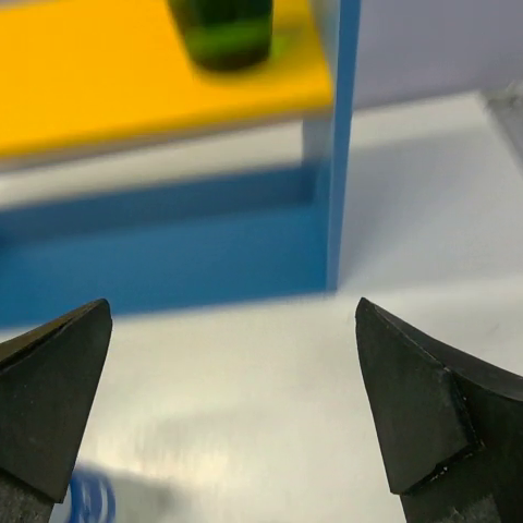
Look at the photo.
end effector approach distance the bottle @ 227,33	0.19 m.
